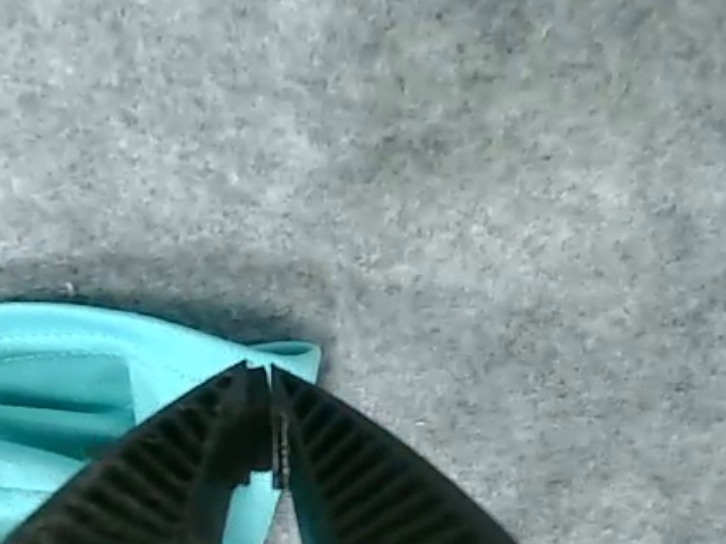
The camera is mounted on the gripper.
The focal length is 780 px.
Which is farther from the spot the photo was taken from, pixel (414, 332) or pixel (261, 416)?
pixel (414, 332)
From where this photo was taken, how far away is pixel (24, 223)? Answer in centimetres. No need to be exact.
14
Camera-to-pixel (526, 95) range? Answer in centimetres. No need to be exact.
13
How far from the camera would you say pixel (153, 455) is? Answer in centimetres. No need to be exact.
10
How distant is pixel (24, 223) from pixel (526, 95)? Answer in centimetres. No need to be exact.
9
At what distance from the camera does pixel (429, 398) appear? Answer in centimetres. No need to be exact.
17
